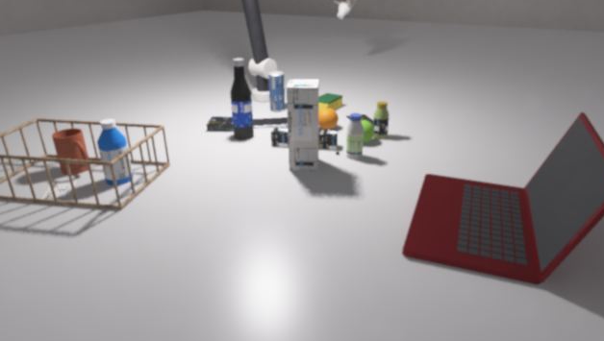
**Question:** Of the mug at (71, 149) and the phone at (269, 122), which sits deeper in the scene?
[A] the phone
[B] the mug
**Answer:** A

**Question:** Of the bottle at (381, 121) and the card at (60, 189), is the latter farther from the camera?
[A] No
[B] Yes
**Answer:** A

**Question:** Distance of the point at (59, 196) from the lens?
[A] 471 mm
[B] 968 mm
**Answer:** B

**Question:** The point at (239, 70) vs the point at (515, 91), which is nearer the lens?
[A] the point at (239, 70)
[B] the point at (515, 91)
**Answer:** A

**Question:** Tell me the distance from the camera to the point at (85, 148).
[A] 1074 mm
[B] 583 mm
**Answer:** A

**Question:** Give the depth of the point at (316, 135) relative to the camera.
[A] 7704 mm
[B] 1025 mm
[C] 2008 mm
[D] 3933 mm
**Answer:** B

**Question:** Of the point at (339, 107) and the point at (67, 145), is the latter farther from the camera?
[A] Yes
[B] No
**Answer:** B

